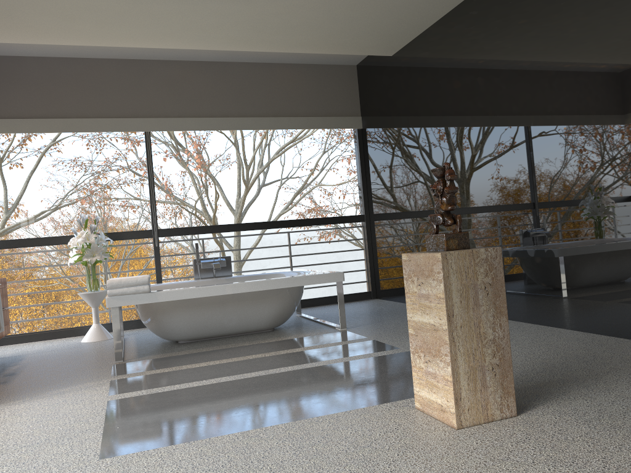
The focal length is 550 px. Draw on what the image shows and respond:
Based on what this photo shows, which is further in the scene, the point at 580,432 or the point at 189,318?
the point at 189,318

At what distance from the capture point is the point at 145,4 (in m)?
4.34

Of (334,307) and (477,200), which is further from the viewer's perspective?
(334,307)

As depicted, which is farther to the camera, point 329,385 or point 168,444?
point 329,385

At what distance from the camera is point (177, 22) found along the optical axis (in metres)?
4.73

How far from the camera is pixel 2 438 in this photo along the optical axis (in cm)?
253

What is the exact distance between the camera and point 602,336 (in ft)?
11.8

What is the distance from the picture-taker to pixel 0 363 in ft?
14.9

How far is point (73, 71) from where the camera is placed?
5.90m

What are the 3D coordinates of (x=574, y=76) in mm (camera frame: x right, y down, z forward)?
(1755, -1046, 3701)

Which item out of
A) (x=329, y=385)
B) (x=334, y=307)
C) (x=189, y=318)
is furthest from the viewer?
(x=334, y=307)

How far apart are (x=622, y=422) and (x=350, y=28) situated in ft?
13.8

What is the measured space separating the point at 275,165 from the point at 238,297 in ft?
13.6

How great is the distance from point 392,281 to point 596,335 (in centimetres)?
302

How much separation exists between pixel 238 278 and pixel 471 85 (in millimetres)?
2912

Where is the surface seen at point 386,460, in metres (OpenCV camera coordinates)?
(0.25, 0.80, 1.91)

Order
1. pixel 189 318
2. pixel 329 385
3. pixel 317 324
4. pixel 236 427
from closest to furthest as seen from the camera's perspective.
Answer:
1. pixel 236 427
2. pixel 329 385
3. pixel 189 318
4. pixel 317 324

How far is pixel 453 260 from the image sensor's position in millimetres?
2171

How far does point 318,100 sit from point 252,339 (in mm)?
3386

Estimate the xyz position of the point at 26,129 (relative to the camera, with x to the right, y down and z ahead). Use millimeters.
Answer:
(-3026, -1068, 5716)

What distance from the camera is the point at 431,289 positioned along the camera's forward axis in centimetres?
224

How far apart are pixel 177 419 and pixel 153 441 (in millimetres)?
283

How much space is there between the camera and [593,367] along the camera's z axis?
286 cm
